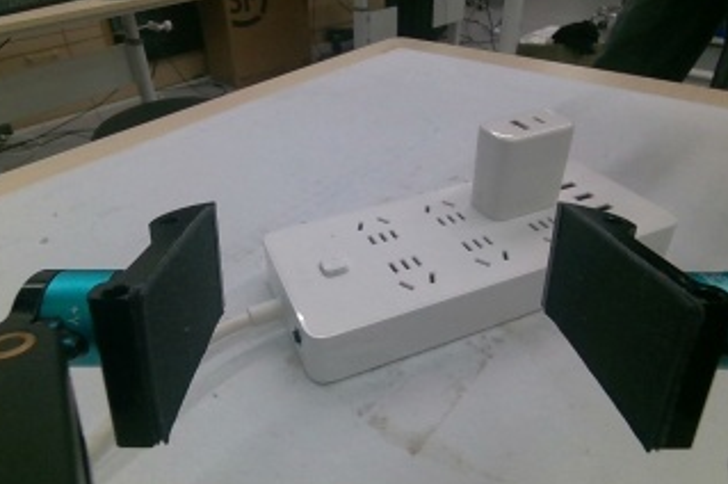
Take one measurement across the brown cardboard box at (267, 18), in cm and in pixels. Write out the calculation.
Physical span ≈ 56.7 cm
Opposite edges: (204, 23), (306, 16)
Apparent span = √((306 - 204)² + (23 - 16)²) = 102 px
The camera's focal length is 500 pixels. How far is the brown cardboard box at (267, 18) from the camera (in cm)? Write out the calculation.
Distance from the camera = focal length · physical span / apparent span = 500 · 56.7 / 102 = 277.9 cm
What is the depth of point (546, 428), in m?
0.202
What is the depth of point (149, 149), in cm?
44.0
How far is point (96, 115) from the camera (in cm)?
235.0
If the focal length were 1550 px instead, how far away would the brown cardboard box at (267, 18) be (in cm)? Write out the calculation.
Distance from the camera = focal length · physical span / apparent span = 1550 · 56.7 / 102 = 861.6 cm
